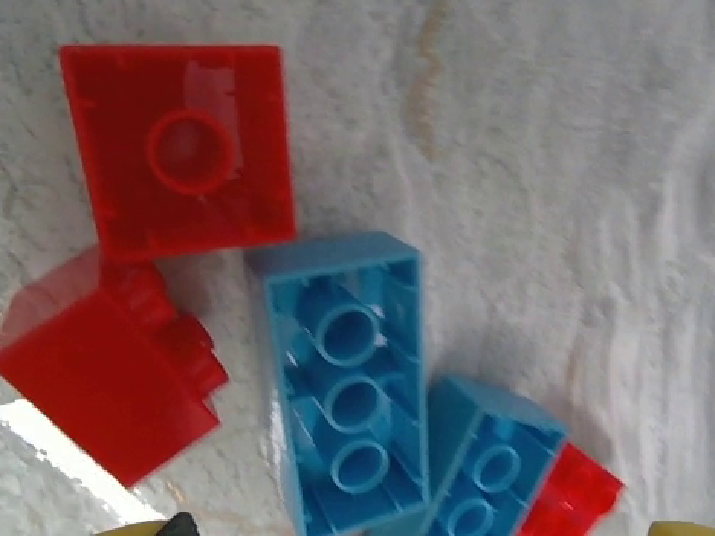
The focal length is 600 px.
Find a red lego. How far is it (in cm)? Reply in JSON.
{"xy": [181, 125], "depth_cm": 9.6}
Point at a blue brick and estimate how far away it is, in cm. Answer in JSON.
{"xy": [336, 298], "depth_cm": 11.8}
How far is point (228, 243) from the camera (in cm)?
10.1
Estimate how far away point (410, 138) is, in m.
0.134
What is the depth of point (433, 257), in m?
0.148
